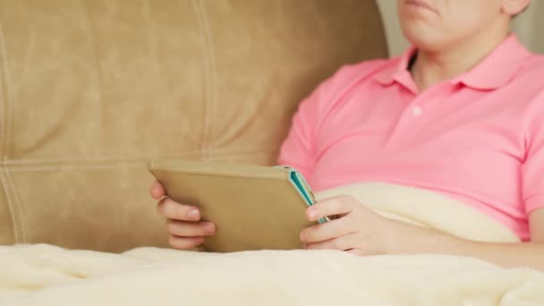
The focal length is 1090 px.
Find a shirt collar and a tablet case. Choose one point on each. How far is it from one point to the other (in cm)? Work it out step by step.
Shirt collar: at (471, 79), depth ≈ 151.3 cm
Tablet case: at (241, 202), depth ≈ 126.8 cm
Gap across the image ≈ 35.2 cm
Depth gap = 151.3 - 126.8 = 24.5 cm
Distance = √(gap across the image² + depth gap²) = √(35.2² + 24.5²) = 42.9 cm
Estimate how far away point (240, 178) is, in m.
1.227
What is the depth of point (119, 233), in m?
1.523
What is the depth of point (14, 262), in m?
1.203
